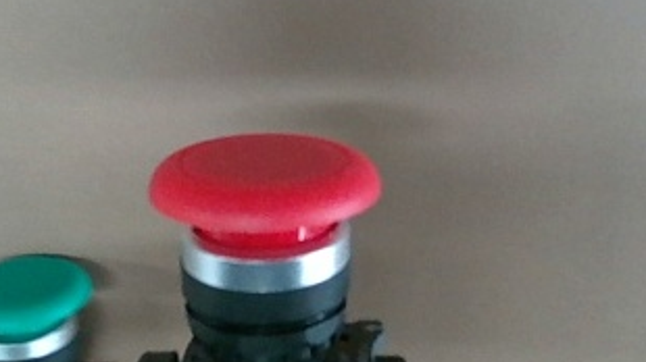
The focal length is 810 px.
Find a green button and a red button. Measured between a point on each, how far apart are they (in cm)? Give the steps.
Green button: at (21, 296), depth ≈ 23.3 cm
Red button: at (257, 192), depth ≈ 13.3 cm
Gap across the image ≈ 8.7 cm
Depth gap = 23.3 - 13.3 = 10.0 cm
Distance = √(gap across the image² + depth gap²) = √(8.7² + 10.0²) = 13.3 cm
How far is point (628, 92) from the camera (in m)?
0.230
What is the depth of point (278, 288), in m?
0.131
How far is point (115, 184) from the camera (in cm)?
24.6
